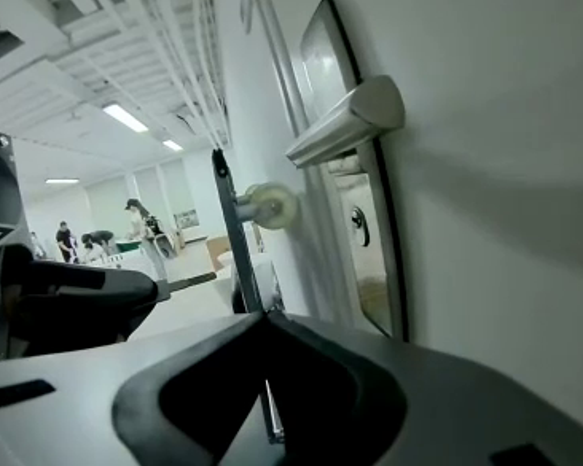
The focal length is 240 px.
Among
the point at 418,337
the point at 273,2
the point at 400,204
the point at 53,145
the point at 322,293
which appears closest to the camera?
the point at 400,204

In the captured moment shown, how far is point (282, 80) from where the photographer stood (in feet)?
1.13

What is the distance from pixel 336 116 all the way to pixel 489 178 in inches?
3.21

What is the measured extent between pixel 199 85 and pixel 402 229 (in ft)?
9.25

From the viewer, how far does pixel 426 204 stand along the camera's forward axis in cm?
14.9

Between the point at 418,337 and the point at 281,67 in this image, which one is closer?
the point at 418,337

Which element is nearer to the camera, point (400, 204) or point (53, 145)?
point (400, 204)

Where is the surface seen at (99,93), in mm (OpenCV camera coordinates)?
(-2208, -1556, 1970)

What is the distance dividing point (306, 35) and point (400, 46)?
0.412ft

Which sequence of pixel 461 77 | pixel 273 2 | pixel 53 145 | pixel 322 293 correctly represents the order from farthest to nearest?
pixel 53 145, pixel 322 293, pixel 273 2, pixel 461 77

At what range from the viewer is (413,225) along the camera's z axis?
0.553 feet

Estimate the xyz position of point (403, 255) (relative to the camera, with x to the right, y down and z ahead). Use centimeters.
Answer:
(9.2, 2.0, 19.2)

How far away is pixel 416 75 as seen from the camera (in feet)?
0.37

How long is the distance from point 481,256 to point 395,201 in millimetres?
78

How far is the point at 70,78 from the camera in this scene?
1.51 meters

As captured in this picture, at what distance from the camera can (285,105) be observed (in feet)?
1.20

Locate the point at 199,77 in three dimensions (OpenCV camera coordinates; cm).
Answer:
(-95.4, -162.9, 208.5)

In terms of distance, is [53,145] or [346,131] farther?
[53,145]

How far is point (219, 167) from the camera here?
1.642ft

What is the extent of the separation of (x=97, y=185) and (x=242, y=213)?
6.45 metres

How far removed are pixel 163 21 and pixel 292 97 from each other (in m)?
1.63

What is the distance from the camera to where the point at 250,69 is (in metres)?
0.67

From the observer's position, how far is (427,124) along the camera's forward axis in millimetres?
122
